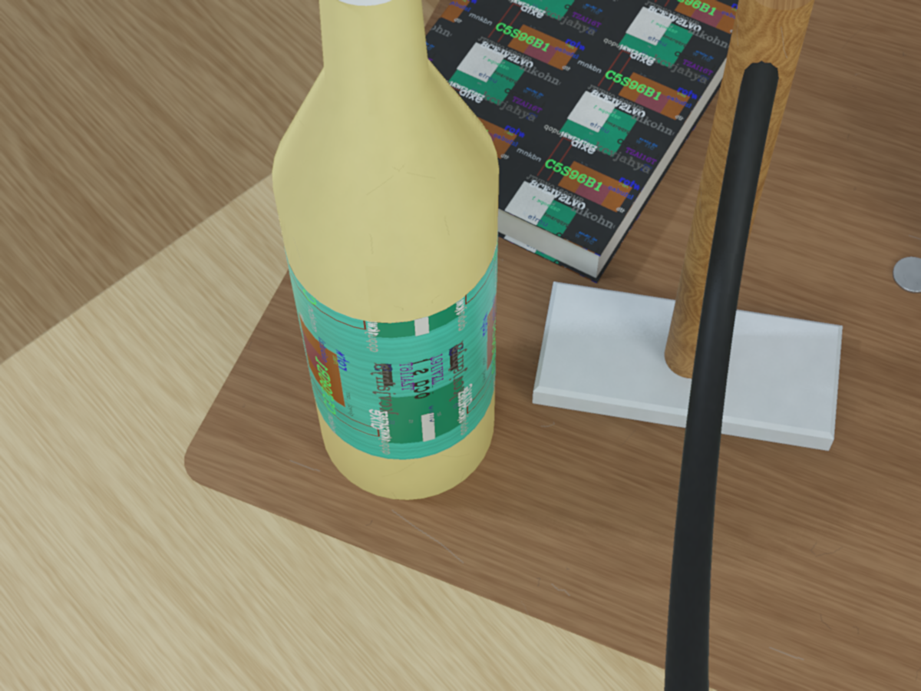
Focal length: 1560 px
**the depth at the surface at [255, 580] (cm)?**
64.8 cm

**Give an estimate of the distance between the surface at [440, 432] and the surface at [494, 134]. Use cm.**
17.7 cm

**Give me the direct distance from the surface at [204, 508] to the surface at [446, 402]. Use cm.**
13.3 cm

